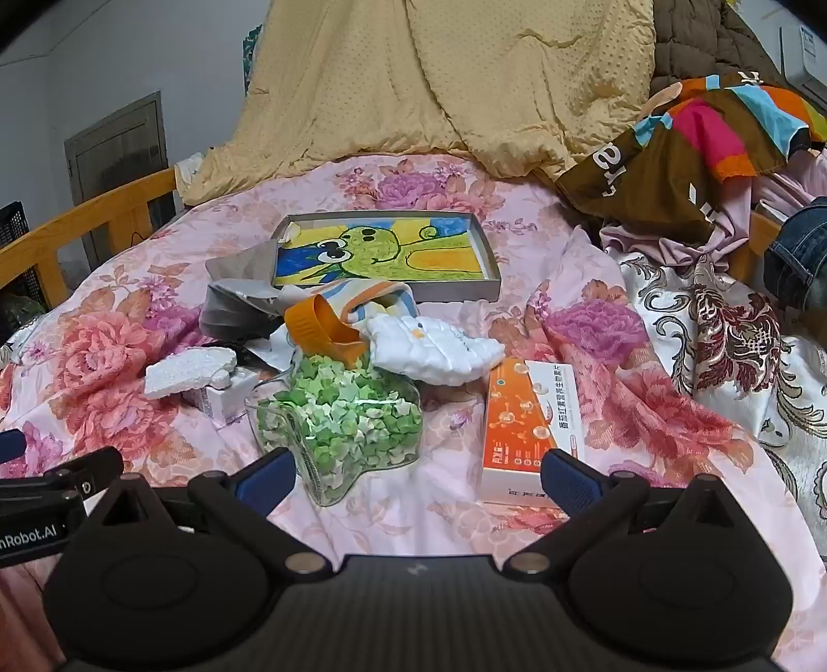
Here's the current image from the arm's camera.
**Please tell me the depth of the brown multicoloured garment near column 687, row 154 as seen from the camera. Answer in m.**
0.405 m

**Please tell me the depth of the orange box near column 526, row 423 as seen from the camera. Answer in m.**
0.277 m

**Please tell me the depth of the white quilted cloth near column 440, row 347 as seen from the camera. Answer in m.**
0.319 m

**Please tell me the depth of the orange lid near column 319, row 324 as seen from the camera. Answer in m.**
0.341 m

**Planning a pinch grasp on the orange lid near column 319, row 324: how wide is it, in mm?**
47 mm

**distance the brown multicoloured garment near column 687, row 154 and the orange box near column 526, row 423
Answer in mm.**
493 mm

